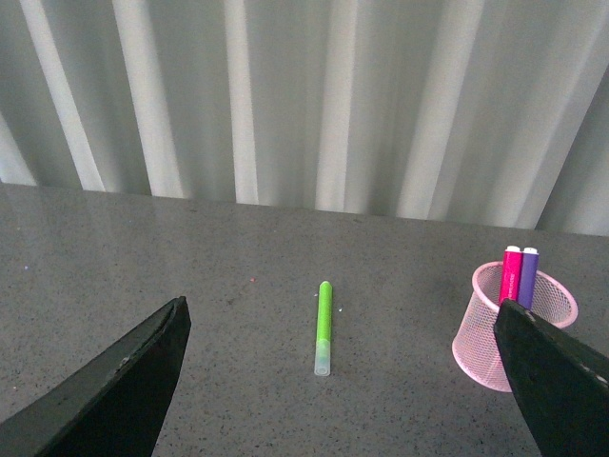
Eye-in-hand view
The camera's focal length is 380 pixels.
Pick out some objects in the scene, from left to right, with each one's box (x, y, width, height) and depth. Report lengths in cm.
white curtain: [0, 0, 609, 235]; 58.6 cm
green marker: [314, 281, 18, 95]; 38.1 cm
pink mesh cup: [452, 262, 126, 130]; 37.8 cm
pink marker: [498, 246, 24, 60]; 34.8 cm
purple marker: [518, 248, 21, 61]; 34.5 cm

